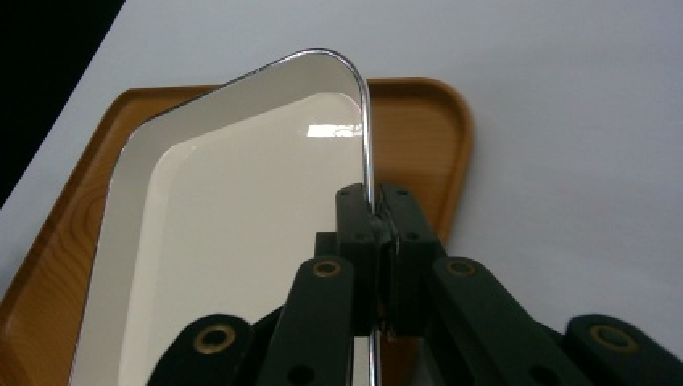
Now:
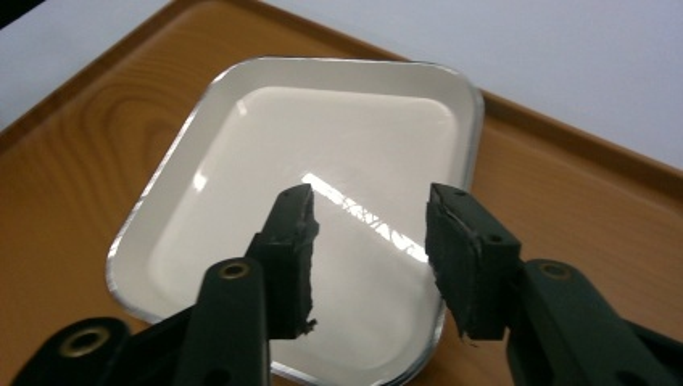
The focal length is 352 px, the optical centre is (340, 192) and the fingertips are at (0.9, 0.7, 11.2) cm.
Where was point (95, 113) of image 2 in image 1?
[78, 221]
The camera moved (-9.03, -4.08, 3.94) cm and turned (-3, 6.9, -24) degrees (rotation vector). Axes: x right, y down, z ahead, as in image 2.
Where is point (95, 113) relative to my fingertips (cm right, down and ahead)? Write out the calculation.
Same point in image 1: (78, 221)
Lens distortion: small
Corrected for the turn = (78, 221) rotated by (3, -6.9, 24) degrees = (21, 75)
Shift in x = 21 - 95 = -74 px
Pixels from centre = 21 - 340 = -319 px
Depth = (focal length × move right - pixels from centre × move ahead) / shift = (352 × (-9.03) - (-319) × 3.94) / (-74) = (-3178.56 - (-1256.86)) / (-74) = -1921.7 / (-74) = 26.0 cm
Right of the camera ≈ -18.4 cm
Down from the camera ≈ -5.9 cm
From the fingertips = (right, down, depth) - fingertips = (-18.4, -5.9, 26.0) - (0.9, 0.7, 11.2) = (-19.3, -6.6, 14.8) cm
Between the fingers? no
